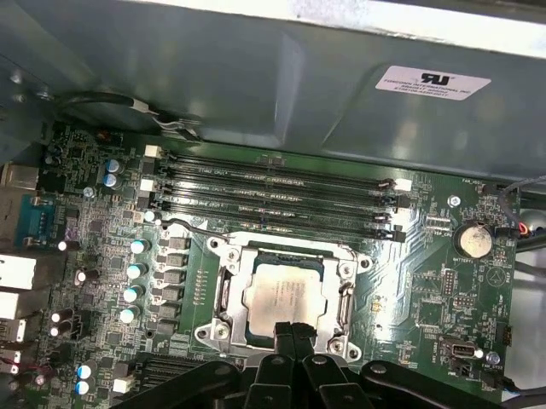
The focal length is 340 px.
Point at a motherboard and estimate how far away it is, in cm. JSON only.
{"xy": [194, 244], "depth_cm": 20.9}
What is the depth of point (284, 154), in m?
0.213
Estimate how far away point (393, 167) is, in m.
0.212
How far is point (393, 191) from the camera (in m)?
0.200
